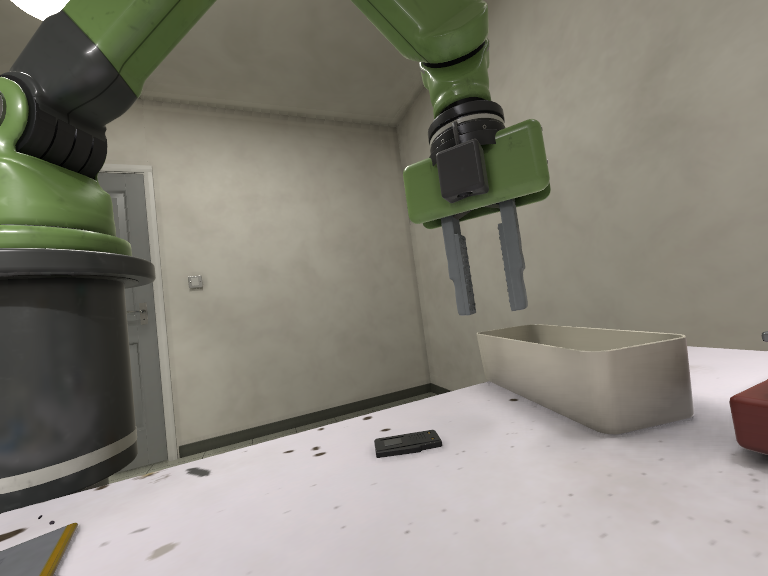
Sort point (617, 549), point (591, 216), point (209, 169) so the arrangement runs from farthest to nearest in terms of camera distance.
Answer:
point (209, 169) > point (591, 216) > point (617, 549)

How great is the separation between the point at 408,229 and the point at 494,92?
1322 mm

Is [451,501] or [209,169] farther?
[209,169]

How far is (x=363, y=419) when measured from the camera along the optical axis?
29.1cm

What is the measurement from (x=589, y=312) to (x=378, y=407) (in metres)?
1.773

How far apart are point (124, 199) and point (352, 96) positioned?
1836 millimetres

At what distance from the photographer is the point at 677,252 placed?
104.8cm

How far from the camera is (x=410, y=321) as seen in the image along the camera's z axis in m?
2.768

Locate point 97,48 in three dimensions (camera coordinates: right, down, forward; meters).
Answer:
(-0.270, -0.225, 0.282)

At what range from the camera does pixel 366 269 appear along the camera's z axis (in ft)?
8.729

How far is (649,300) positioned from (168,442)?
279.5cm

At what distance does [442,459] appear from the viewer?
20.1 cm

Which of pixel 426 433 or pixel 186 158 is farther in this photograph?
pixel 186 158

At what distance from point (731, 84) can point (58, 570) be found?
159.6cm

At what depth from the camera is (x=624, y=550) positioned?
118 millimetres

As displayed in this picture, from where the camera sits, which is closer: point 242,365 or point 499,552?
point 499,552

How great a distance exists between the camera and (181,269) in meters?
2.149

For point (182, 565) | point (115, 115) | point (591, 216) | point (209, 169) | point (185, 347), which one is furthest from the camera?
point (209, 169)

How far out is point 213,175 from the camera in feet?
7.496

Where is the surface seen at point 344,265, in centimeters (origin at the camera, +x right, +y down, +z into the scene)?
(-34.2, -19.5, 259.1)

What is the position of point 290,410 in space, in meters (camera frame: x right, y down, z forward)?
(-0.725, 0.950, 2.321)

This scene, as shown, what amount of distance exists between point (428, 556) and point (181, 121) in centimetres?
294.7

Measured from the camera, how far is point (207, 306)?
218.5 centimetres
